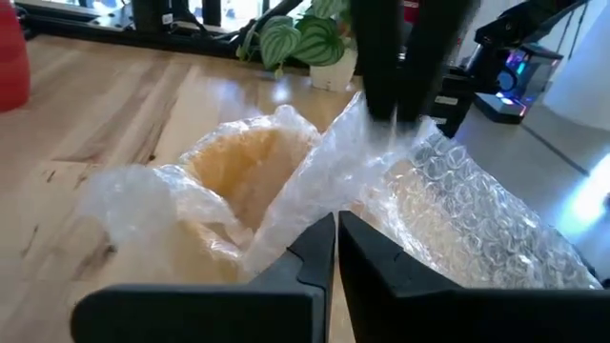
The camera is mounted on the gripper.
Input: Give me the range from the camera to the spot at pixel column 470, row 97. Measure in centimetres.
Output: approximately 59.4 cm
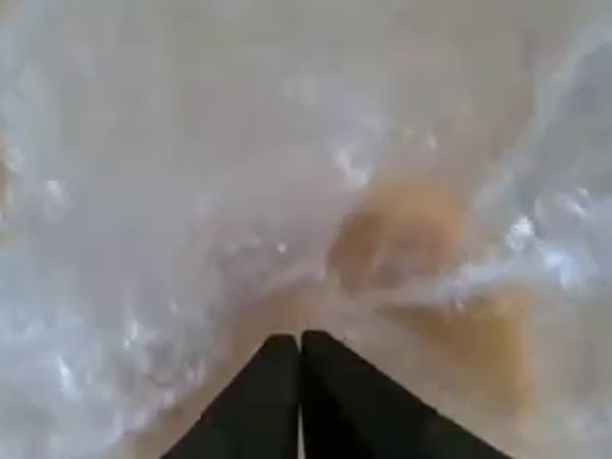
Input: Give me the range from the camera to the spot at pixel column 316, row 193. Measure in centimetres.
Output: approximately 21.0 cm
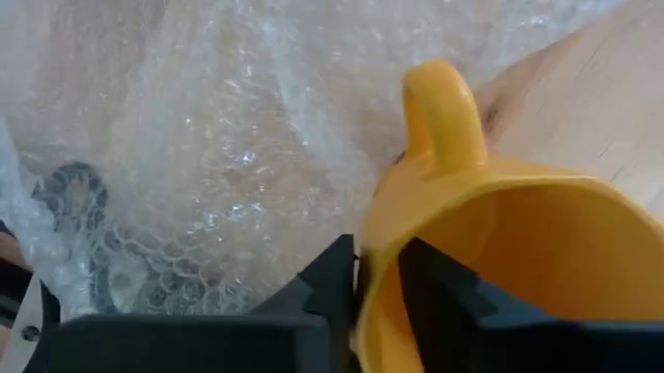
Input: Give me the range from the camera to the spot at pixel column 503, row 124. Measure in centimetres.
Output: approximately 17.0 cm
